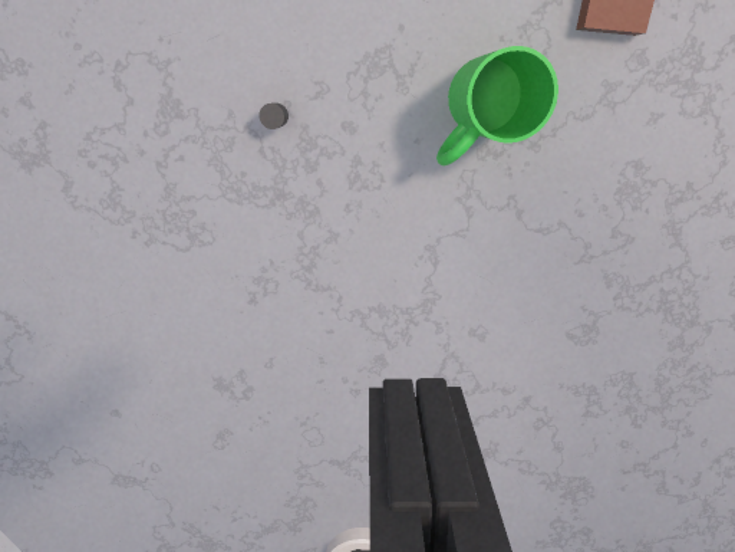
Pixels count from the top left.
(1) Which is further into the scene, the surface at (16,247) or the block @ (615,16)?
A: the block @ (615,16)
B: the surface at (16,247)
Solution: B: the surface at (16,247)
(2) what depth is the surface at (193,258) at
A: 136 centimetres
B: 47 centimetres
C: 80 centimetres
Solution: B: 47 centimetres
(3) Depth reading at the mug @ (500,99)?
A: 26 centimetres
B: 17 centimetres
C: 66 centimetres
D: 42 centimetres
Solution: D: 42 centimetres
(4) Find the distance between the cap @ (273,115) and the camera.
A: 19 centimetres
B: 9 centimetres
C: 40 centimetres
D: 4 centimetres
Solution: C: 40 centimetres
(5) Looking at this photo, would you say the surface at (518,240) is nearer to the camera than the surface at (185,22)?
A: No
B: Yes
Solution: A: No
(6) I'm trying to figure out if the surface at (655,121) or the surface at (210,446) is closer to the camera. Which?
A: the surface at (210,446)
B: the surface at (655,121)
Solution: B: the surface at (655,121)
